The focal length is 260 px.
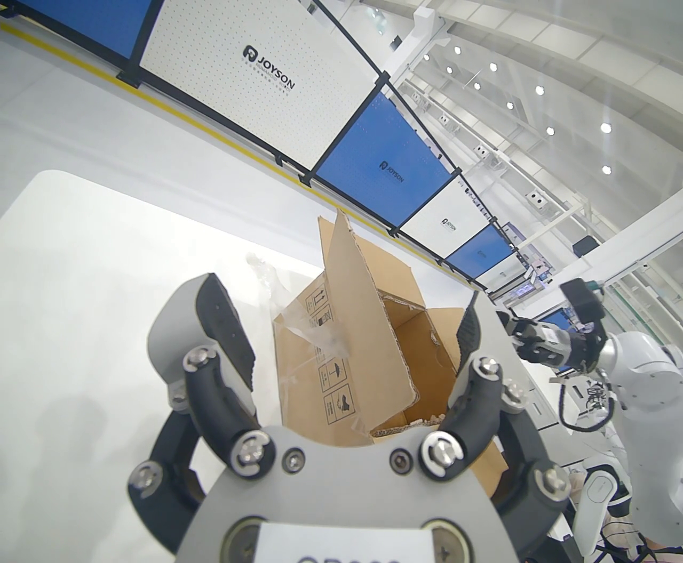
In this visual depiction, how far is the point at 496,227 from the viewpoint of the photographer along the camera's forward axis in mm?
3894

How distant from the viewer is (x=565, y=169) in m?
5.395

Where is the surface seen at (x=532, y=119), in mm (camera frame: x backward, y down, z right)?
(-5450, -3678, 4154)

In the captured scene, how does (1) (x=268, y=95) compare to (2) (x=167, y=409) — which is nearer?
(2) (x=167, y=409)

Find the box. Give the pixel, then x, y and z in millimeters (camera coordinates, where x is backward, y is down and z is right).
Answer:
[362,319], at (-283, 42, 16)

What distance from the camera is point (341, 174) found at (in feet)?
8.491

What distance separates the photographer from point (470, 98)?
6022mm

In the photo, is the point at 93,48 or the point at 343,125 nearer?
the point at 93,48

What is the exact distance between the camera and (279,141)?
2.192 metres

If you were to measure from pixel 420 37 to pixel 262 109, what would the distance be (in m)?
5.262

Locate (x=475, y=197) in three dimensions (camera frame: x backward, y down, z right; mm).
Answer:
(-3334, -1116, 1676)

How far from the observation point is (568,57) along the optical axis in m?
3.778

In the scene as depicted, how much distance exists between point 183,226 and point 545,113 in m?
7.315

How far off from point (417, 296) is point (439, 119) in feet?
23.084

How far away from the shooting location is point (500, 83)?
5403 millimetres

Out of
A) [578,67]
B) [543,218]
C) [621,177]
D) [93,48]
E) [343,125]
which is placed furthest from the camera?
[543,218]

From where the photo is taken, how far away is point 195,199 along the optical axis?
1409mm

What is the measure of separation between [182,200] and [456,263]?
13.506 ft
